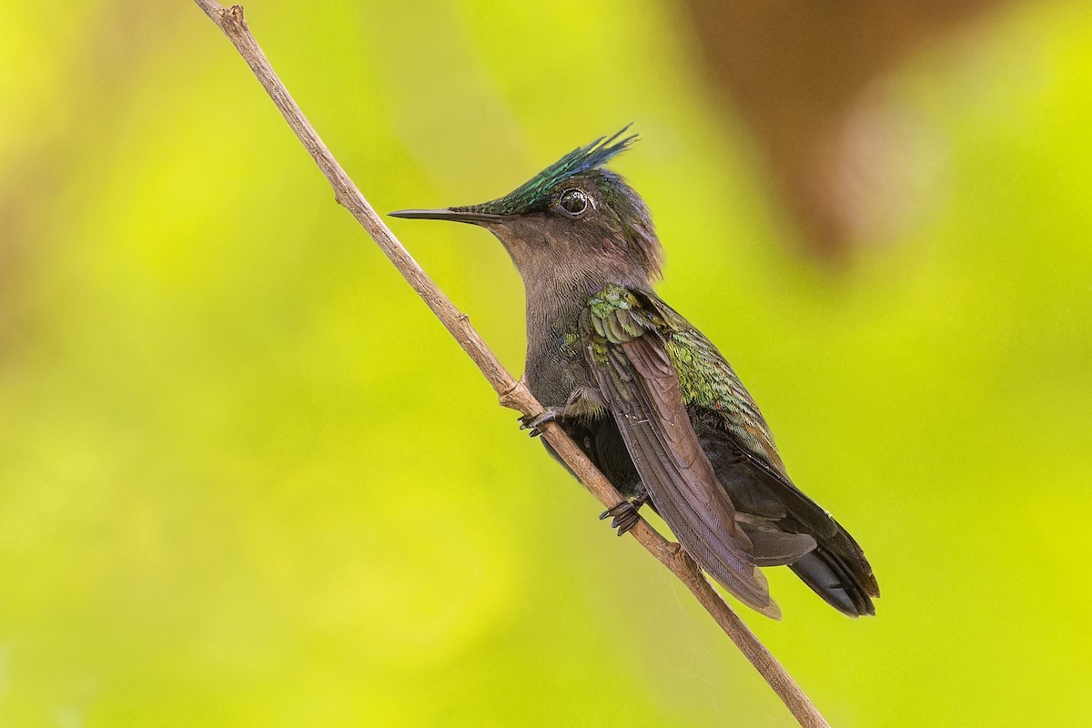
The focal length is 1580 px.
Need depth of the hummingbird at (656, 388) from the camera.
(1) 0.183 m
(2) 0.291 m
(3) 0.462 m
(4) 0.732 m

(1)

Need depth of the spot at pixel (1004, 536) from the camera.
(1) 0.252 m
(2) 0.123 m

(1)

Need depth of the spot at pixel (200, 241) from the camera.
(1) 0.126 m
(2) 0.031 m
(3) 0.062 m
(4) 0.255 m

(4)

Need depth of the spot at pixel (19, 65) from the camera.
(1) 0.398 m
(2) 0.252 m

(2)

